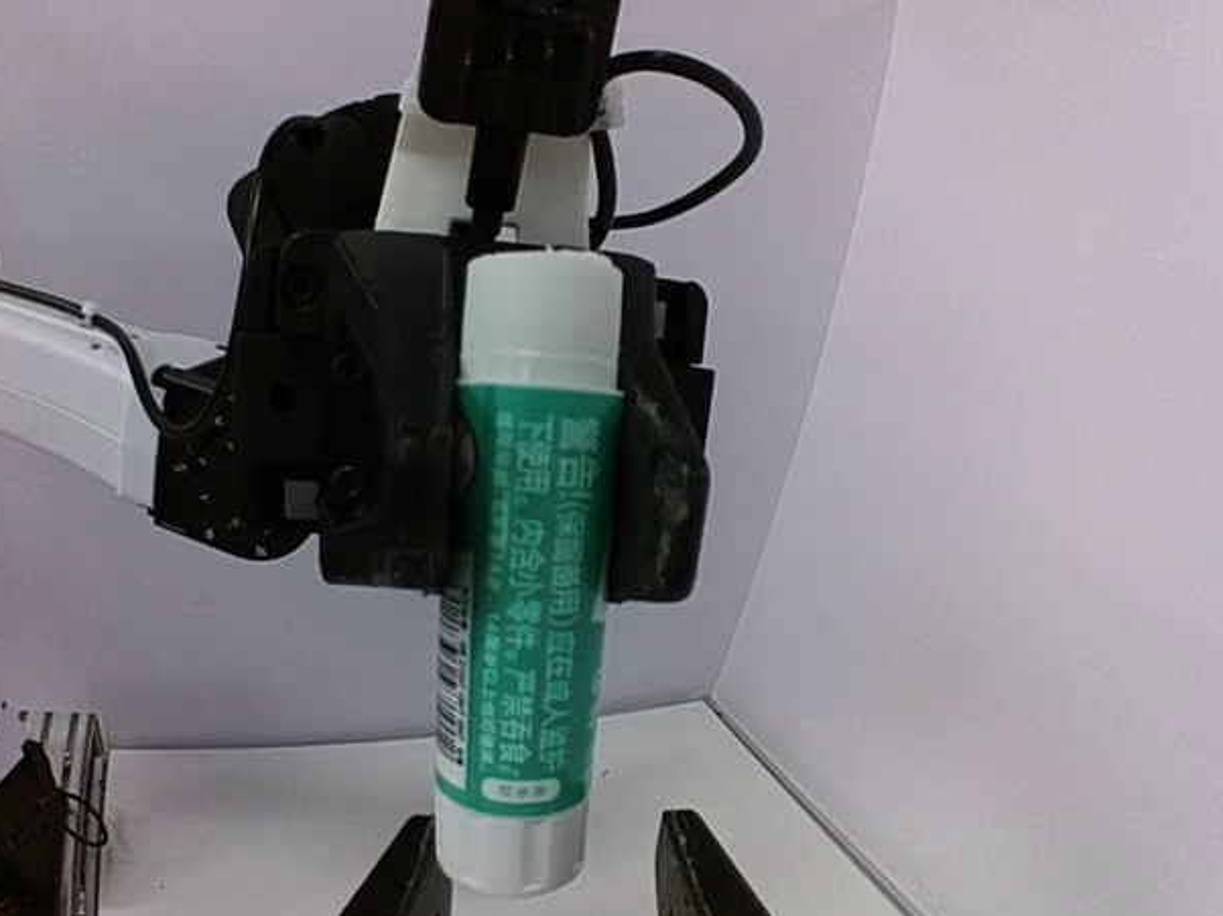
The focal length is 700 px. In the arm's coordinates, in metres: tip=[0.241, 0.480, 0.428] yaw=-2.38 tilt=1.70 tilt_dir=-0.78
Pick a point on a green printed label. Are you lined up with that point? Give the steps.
Green printed label: at (521, 648)
Spot straight below the gripper: (553, 845)
Offset right in the image ≈ -0.012 m
Offset up in the image ≈ -0.009 m (as if seen from straight overhead; perspective puts the point's pixel above the landing spot)
Image right, in the arm's axes = (cos(yaw), sin(yaw)) = (cos(-2.38), sin(-2.38)) = (-0.724, -0.690)
Image up, in the arm's axes = (-sin(yaw), cos(yaw)) = (0.690, -0.724)
Move = offset right · image right + offset up · image up = -0.012 · (-0.724, -0.690) + (-0.009) · (0.690, -0.724) = (0.002, 0.015) m
New position = tip + move = (0.241, 0.480) + (0.002, 0.015) = (0.243, 0.495) m
Distance to move = √(0.002² + 0.015²) = 0.015 m
Lined up (within 0.02 m)? 0.015 < 0.02, so yes
